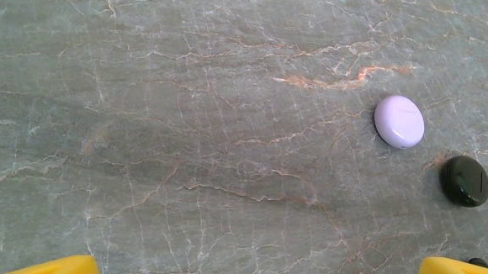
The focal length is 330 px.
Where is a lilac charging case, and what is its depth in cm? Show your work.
Position in the image: (398, 118)
Edges: (390, 96), (407, 147)
Apparent size = sqrt((407 - 390)^2 + (147 - 96)^2) = 54 px
Physical size ≈ 4.8 cm
Distance from the camera = focal length * physical size / apparent size = 330 * 4.8 / 54 = 29.3 cm
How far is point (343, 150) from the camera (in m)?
0.28
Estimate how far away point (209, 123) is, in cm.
23.5
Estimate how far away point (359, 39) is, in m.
0.33
